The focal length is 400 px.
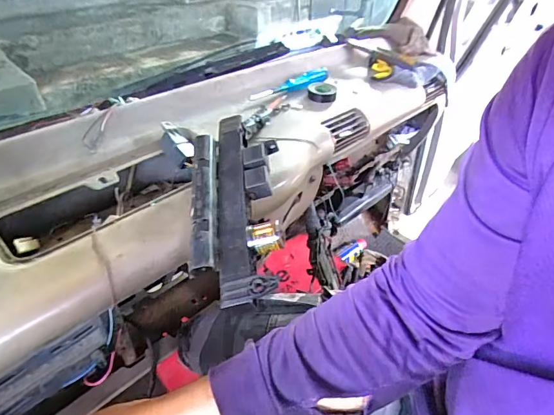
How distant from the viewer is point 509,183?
0.25 metres

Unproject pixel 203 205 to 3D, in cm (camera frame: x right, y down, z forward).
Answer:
(-7.9, -0.2, 43.3)

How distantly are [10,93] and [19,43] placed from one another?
36.9 cm

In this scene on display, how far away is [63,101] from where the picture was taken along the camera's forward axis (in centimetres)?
174.3

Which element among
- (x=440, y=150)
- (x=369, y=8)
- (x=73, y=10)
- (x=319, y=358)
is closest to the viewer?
(x=319, y=358)

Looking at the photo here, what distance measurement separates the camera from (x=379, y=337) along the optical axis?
33.4 centimetres

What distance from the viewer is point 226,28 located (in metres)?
2.48

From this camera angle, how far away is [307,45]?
0.94 meters

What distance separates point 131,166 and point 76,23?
171.7 cm

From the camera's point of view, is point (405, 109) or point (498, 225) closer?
point (498, 225)

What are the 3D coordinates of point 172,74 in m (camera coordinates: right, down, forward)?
(-0.529, -0.679, 2.056)

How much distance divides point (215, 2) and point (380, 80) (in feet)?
5.92

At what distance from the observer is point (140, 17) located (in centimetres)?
203.7

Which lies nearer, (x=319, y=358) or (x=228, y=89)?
(x=319, y=358)

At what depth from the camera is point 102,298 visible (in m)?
0.40

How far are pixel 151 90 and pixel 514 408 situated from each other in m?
2.09

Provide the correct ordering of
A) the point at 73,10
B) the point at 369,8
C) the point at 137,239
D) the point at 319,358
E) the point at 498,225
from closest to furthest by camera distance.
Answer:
the point at 498,225, the point at 319,358, the point at 137,239, the point at 369,8, the point at 73,10

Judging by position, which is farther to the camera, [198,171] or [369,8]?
[369,8]

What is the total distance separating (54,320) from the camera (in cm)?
37.6

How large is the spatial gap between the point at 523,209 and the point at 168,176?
0.48m

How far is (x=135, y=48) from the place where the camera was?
6.799ft

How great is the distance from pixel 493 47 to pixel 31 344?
1599 millimetres

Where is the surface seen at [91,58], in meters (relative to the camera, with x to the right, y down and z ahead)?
(-0.885, -0.714, 1.960)
